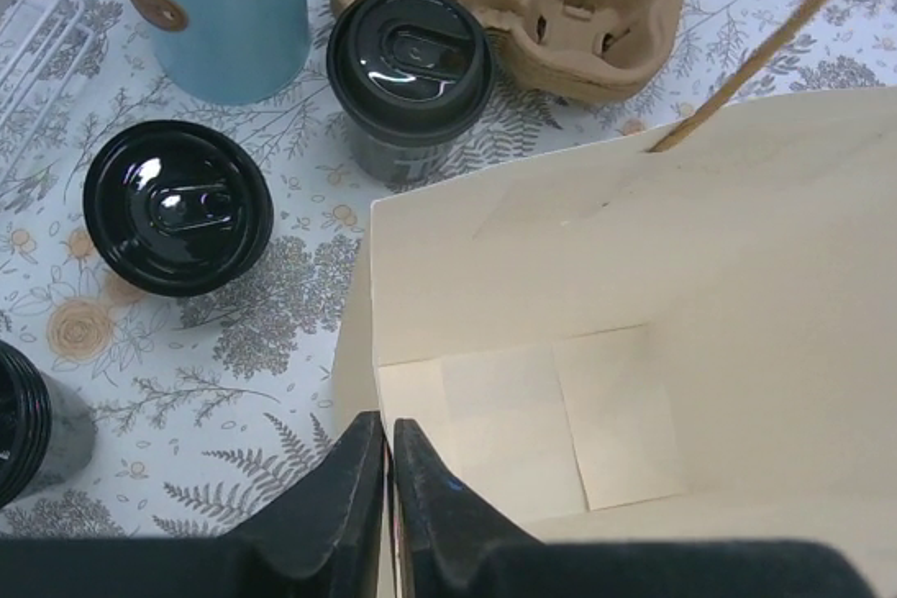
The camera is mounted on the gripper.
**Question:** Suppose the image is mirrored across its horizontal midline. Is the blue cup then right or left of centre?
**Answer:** Left.

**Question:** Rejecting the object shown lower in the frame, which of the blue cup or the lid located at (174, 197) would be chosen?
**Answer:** The blue cup.

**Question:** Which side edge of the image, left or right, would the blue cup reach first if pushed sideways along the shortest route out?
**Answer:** Left.

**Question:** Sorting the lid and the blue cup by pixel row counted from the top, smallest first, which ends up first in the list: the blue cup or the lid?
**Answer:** The blue cup.

